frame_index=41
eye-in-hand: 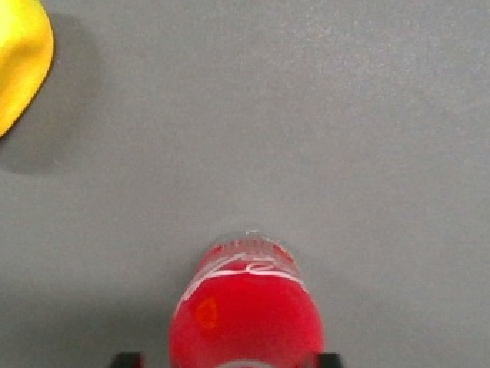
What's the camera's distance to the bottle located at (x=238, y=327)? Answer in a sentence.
Along the camera's viewing axis, the bottle located at (x=238, y=327) is 5.7 in out.
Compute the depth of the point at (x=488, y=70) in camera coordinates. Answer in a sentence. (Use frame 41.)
From the lens, the point at (x=488, y=70) is about 11.0 in away.
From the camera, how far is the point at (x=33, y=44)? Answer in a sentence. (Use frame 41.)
The distance from the camera to the point at (x=33, y=44) comes out to 9.7 in.
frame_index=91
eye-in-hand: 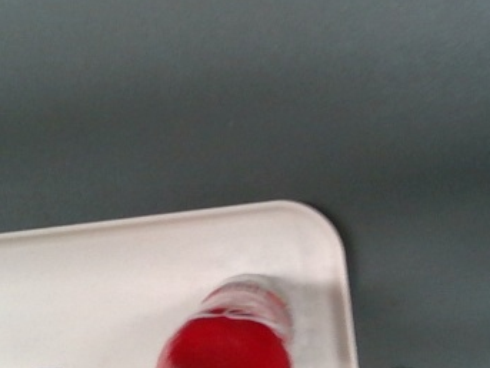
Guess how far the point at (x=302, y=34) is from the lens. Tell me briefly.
The point at (x=302, y=34) sits 12.4 in from the camera.
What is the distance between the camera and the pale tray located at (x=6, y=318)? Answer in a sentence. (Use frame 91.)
The range from the camera to the pale tray located at (x=6, y=318) is 12.4 in.
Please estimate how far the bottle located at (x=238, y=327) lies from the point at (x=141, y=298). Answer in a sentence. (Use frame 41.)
As the crow flies, the bottle located at (x=238, y=327) to the point at (x=141, y=298) is 5.7 in.
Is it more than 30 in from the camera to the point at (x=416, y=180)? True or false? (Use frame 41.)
False
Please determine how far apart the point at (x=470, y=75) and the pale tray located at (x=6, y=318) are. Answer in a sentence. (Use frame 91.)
Between the point at (x=470, y=75) and the pale tray located at (x=6, y=318), the distance is 11.8 in.
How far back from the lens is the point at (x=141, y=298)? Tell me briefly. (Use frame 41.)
The point at (x=141, y=298) sits 11.0 in from the camera.
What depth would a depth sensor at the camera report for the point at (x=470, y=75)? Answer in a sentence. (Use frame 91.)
Measured from the camera, the point at (x=470, y=75) is 12.1 in away.
